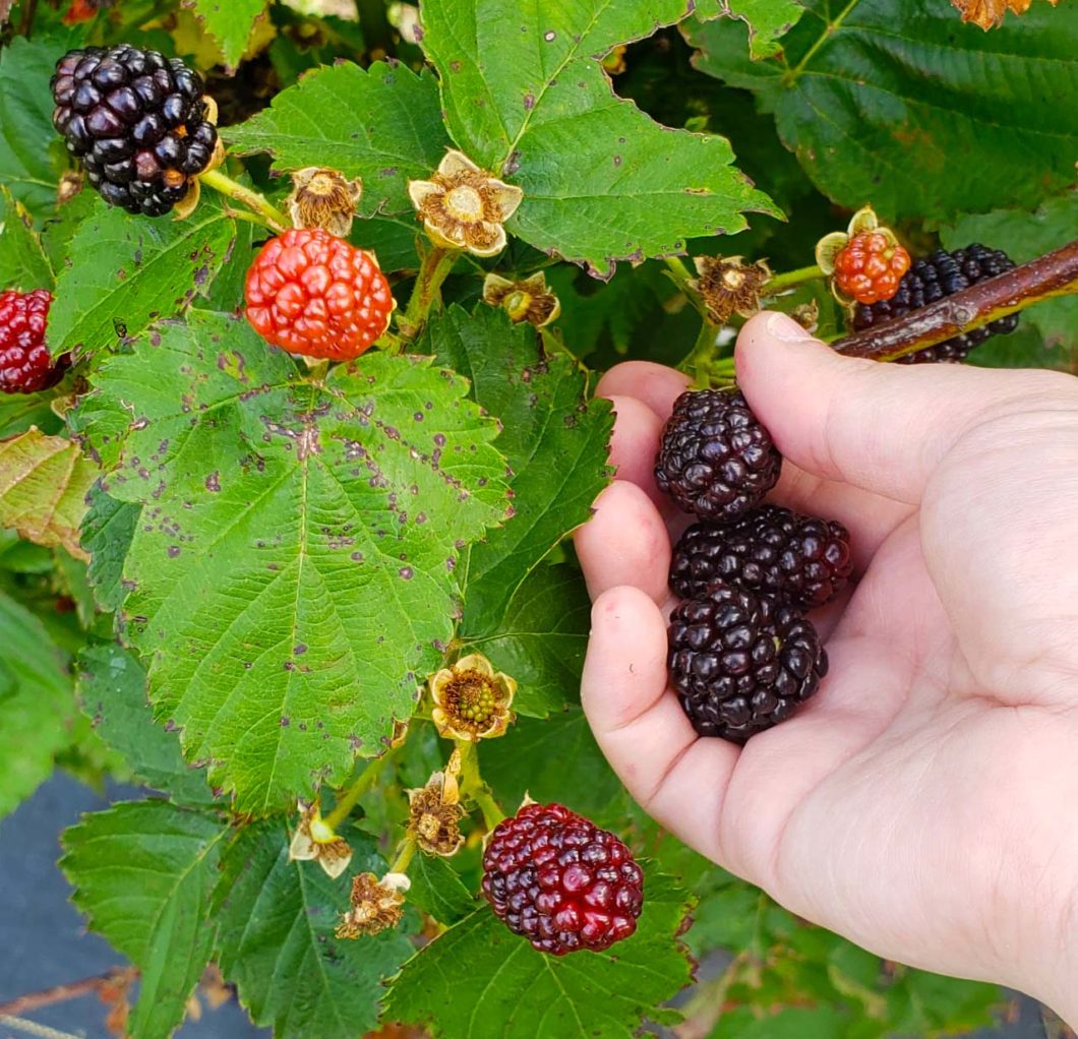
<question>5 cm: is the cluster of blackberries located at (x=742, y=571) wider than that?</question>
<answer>no</answer>
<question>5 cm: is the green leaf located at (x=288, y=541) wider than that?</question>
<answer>yes</answer>
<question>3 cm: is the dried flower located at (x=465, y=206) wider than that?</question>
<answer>no</answer>
